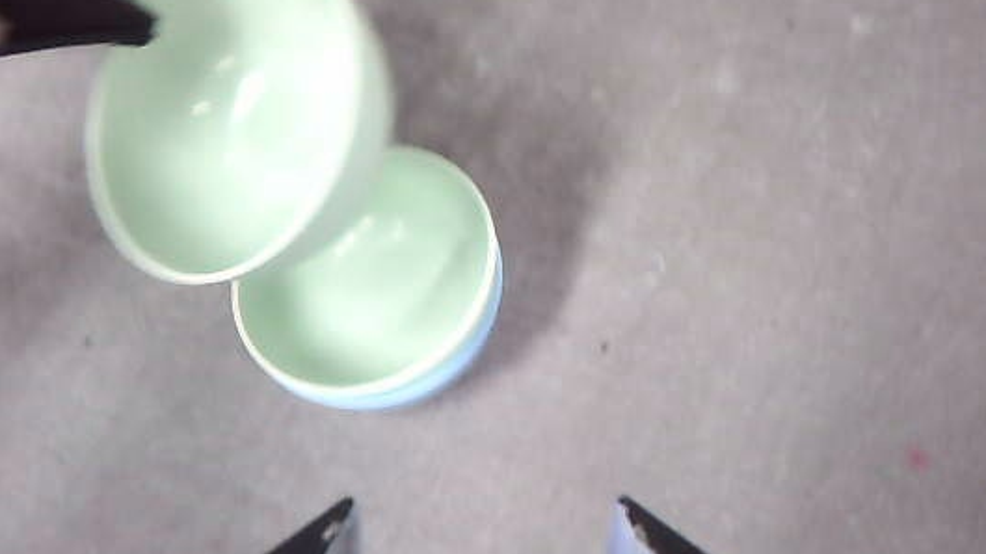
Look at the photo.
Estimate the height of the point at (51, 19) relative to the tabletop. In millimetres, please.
192
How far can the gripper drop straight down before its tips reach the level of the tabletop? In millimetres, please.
287
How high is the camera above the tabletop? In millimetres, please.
420
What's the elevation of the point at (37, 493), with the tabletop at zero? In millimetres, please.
0
